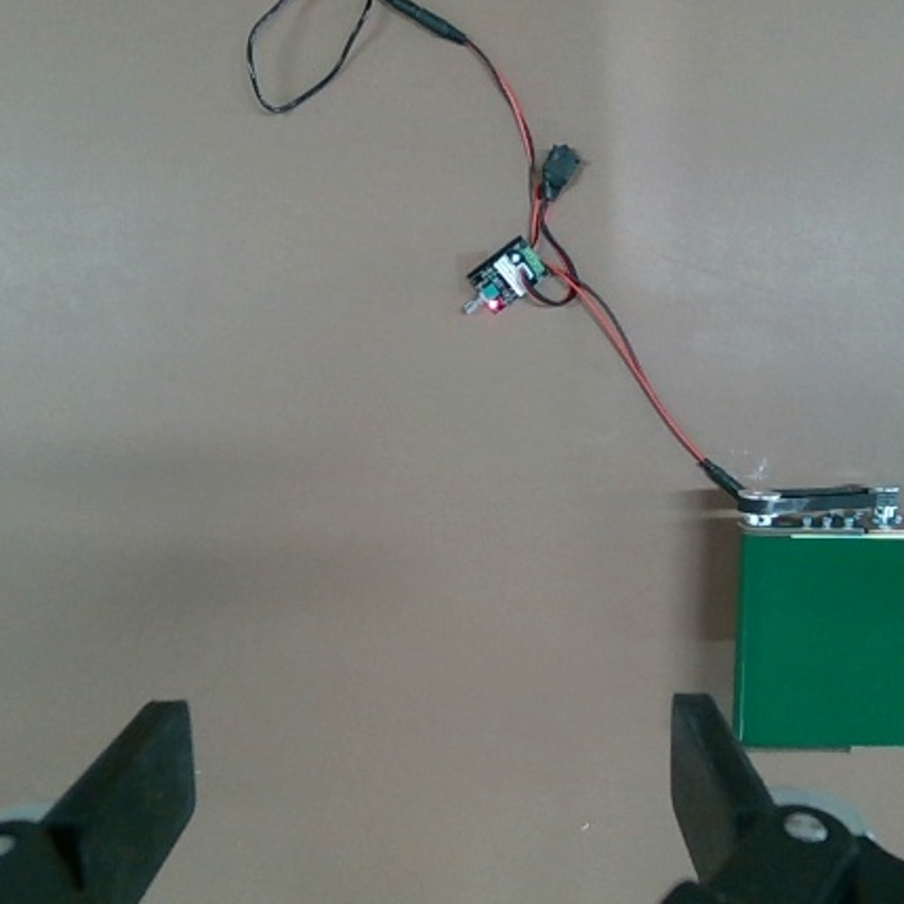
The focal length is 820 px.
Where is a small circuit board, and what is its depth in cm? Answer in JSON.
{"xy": [516, 268], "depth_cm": 58.5}
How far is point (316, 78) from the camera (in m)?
0.584
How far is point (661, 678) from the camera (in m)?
0.626
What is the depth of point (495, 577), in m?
0.617
